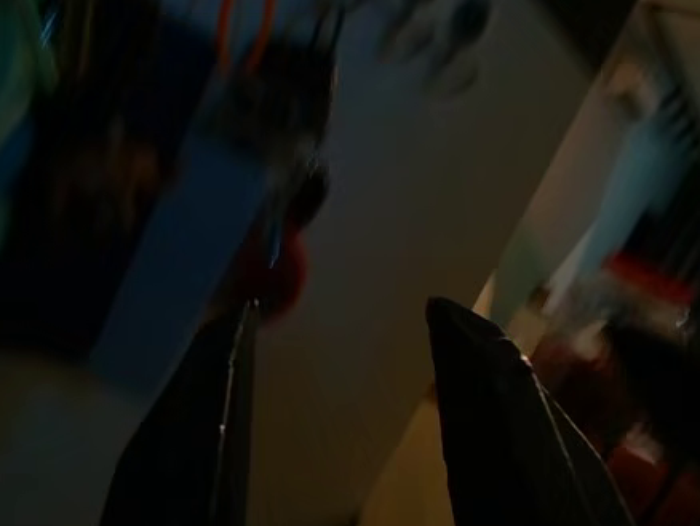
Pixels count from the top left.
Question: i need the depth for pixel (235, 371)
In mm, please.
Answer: 85

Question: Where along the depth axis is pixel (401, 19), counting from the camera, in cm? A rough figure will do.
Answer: 27

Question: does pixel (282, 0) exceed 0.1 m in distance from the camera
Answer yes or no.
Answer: yes

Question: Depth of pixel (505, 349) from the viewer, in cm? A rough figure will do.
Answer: 9

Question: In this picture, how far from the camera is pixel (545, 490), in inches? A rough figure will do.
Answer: 3

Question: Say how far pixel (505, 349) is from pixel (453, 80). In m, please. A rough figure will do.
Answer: 0.25

